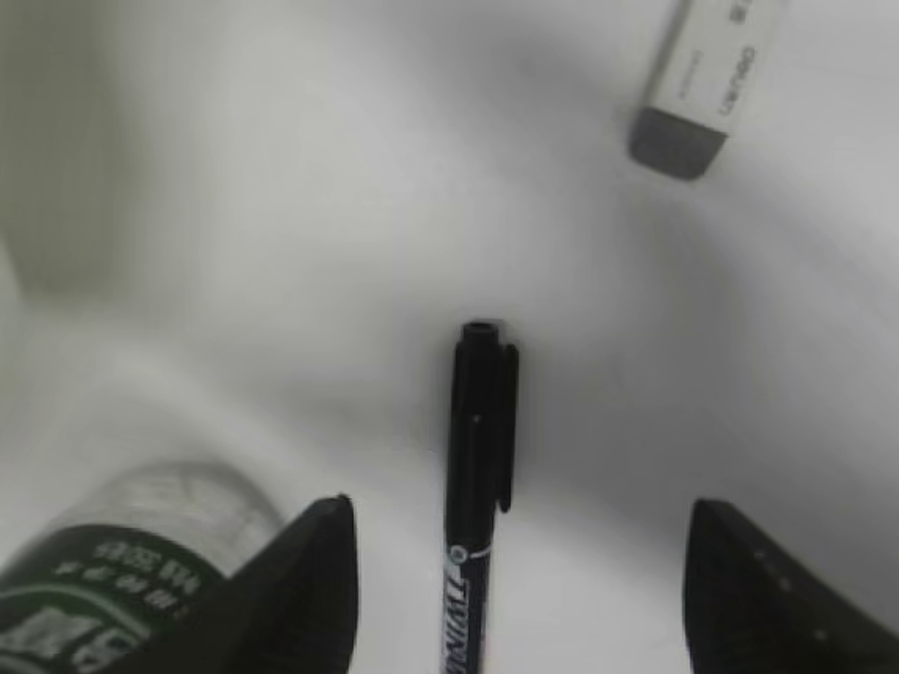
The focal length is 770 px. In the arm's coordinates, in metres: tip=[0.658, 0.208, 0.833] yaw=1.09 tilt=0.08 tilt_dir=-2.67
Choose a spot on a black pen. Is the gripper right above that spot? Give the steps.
Black pen: pixel (483, 393)
Where the gripper would land: (532, 405)
Error right in the picture ≈ -0.011 m
Error up in the picture ≈ 0.007 m
Picture right, in the arm's axes = (cos(yaw), sin(yaw)) = (cos(1.09), sin(1.09)) = (0.462, 0.887)
Picture up, in the arm's axes = (-sin(yaw), cos(yaw)) = (-0.887, 0.462)
Move = error right · picture right + error up · picture up = -0.011 · (0.462, 0.887) + 0.007 · (-0.887, 0.462) = (-0.011, -0.007) m
Target = tip + move = (0.658, 0.208) + (-0.011, -0.007) = (0.647, 0.201) m
Distance to move = √((-0.011)² + (-0.007)²) = 0.013 m
Lined up (within 0.02 m)? 0.013 < 0.02, so yes
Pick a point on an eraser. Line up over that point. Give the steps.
Eraser: pixel (711, 63)
Where the gripper would land: (532, 405)
Error right in the picture ≈ 0.032 m
Error up in the picture ≈ 0.073 m
Picture right, in the arm's axes = (cos(yaw), sin(yaw)) = (cos(1.09), sin(1.09)) = (0.462, 0.887)
Picture up, in the arm's axes = (-sin(yaw), cos(yaw)) = (-0.887, 0.462)
Move = error right · picture right + error up · picture up = 0.032 · (0.462, 0.887) + 0.073 · (-0.887, 0.462) = (-0.050, 0.062) m
Target = tip + move = (0.658, 0.208) + (-0.050, 0.062) = (0.608, 0.270) m
Distance to move = √((-0.050)² + 0.062²) = 0.080 m
Lined up before moving (within 0.02 m)? 0.080 ≥ 0.02, so no
